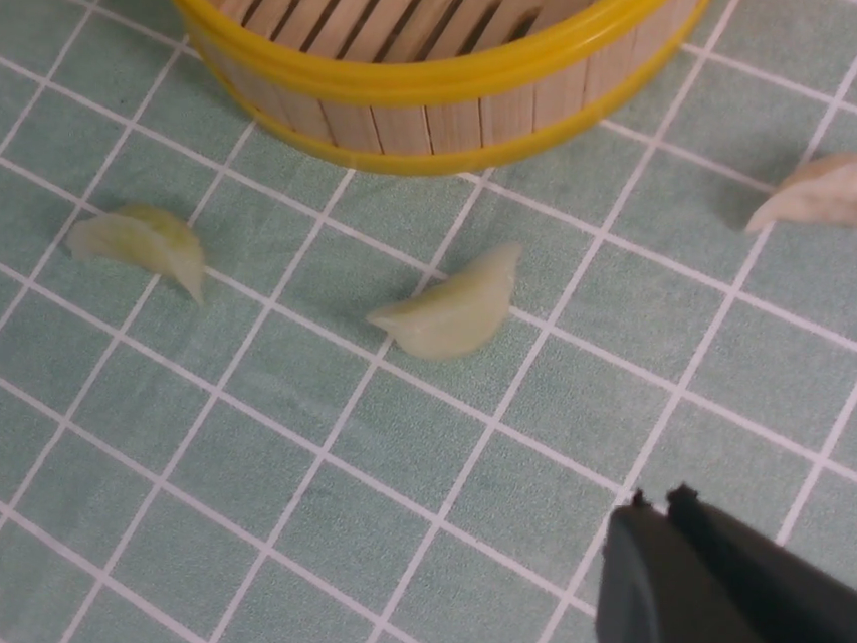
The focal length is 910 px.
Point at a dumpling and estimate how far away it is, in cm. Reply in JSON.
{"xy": [447, 319], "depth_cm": 30.7}
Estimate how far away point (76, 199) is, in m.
0.384
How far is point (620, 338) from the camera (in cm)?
31.9
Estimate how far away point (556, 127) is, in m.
0.330
